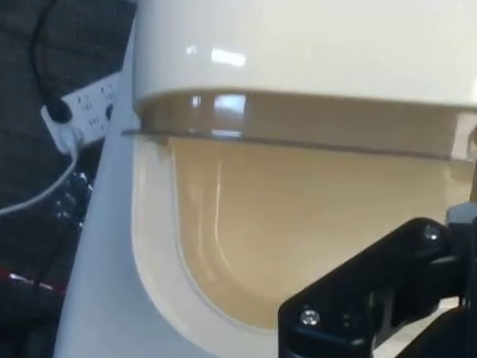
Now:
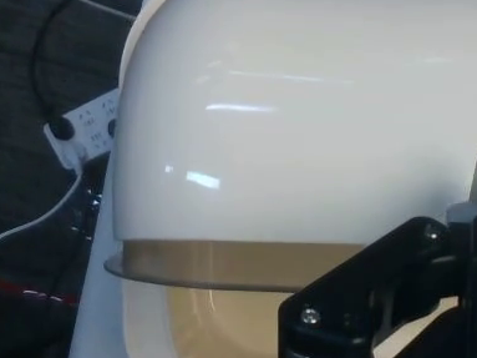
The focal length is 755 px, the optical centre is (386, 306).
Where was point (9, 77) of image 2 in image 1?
[8, 59]
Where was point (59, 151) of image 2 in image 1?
[55, 134]
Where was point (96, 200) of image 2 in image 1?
[90, 185]
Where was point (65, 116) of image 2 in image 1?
[63, 99]
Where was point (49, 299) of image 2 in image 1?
[37, 287]
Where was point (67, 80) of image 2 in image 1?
[68, 64]
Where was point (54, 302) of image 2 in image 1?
[42, 290]
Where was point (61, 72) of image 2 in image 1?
[62, 56]
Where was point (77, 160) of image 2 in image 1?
[74, 143]
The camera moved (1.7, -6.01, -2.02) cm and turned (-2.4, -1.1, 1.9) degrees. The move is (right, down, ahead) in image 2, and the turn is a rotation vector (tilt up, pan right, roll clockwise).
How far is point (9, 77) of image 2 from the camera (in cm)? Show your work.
Same point in image 1: (8, 59)
Lens distortion: too large to triangulate
Estimated depth ≈ 133.2 cm
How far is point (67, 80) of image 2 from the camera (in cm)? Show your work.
Same point in image 1: (68, 64)
Lens distortion: too large to triangulate
Estimated depth ≈ 133.6 cm
